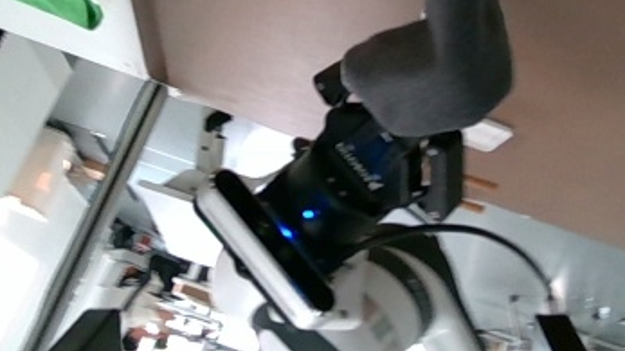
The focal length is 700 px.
Find the gripper displacement, left-right and up-down in the camera view, that aligns it with the grey cloth at pixel column 429, row 78. Report lengths in centimetres. Just the number. Positive means right and down. (5, -2)
Would the grey cloth at pixel column 429, row 78 remain out ahead of the end effector after it moves 10 cm forward? Answer yes or no. Yes.
